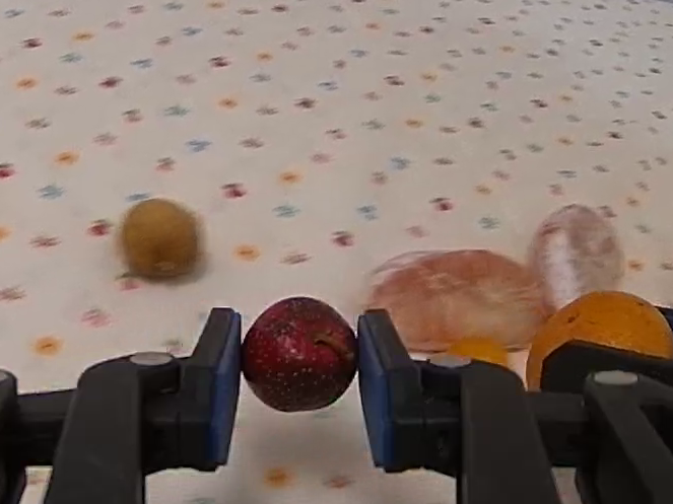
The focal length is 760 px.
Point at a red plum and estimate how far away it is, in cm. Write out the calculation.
Pixel: (299, 354)
Edge pixels: (299, 297), (299, 412)
Apparent size = 412 - 297 = 115 px
Real size ≈ 2.3 cm
Distance = focal length * real size / apparent size = 760 * 2.3 / 115 = 15.2 cm
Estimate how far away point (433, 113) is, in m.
0.370
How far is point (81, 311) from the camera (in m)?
0.229
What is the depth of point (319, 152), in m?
0.323
